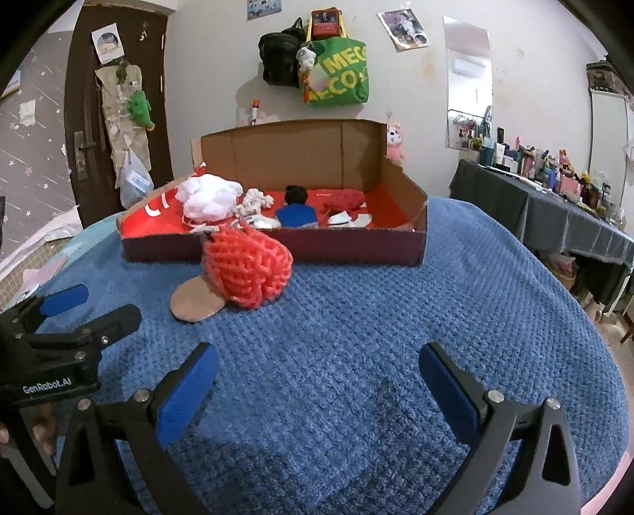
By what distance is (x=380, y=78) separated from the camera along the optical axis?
36.36 inches

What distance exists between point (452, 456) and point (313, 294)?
0.158 meters

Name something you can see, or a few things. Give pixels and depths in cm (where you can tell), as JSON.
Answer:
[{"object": "wall", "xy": [401, 79], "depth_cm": 90.5}, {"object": "net ball", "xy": [247, 269]}, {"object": "cluttered dark table", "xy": [554, 221]}]

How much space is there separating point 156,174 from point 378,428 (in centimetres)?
170.5

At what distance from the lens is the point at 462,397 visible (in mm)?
65

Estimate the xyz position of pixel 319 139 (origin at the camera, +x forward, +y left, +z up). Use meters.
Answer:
(0.387, -0.004, 0.243)

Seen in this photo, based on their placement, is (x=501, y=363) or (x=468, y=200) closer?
(x=501, y=363)

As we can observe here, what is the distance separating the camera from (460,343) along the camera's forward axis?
14.5 centimetres

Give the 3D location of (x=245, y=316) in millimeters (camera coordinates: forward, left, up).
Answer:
(181, 56, -32)

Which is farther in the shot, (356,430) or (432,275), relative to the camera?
(432,275)

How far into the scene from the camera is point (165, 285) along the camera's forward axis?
8.38 inches

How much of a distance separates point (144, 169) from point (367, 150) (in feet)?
4.025

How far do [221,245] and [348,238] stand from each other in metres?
0.106

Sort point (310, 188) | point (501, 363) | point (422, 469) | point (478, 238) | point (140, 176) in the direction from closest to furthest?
point (422, 469) → point (501, 363) → point (478, 238) → point (310, 188) → point (140, 176)

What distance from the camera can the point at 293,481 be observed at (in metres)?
0.082

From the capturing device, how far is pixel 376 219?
12.55 inches

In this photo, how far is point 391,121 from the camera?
1057mm

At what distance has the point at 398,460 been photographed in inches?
3.46
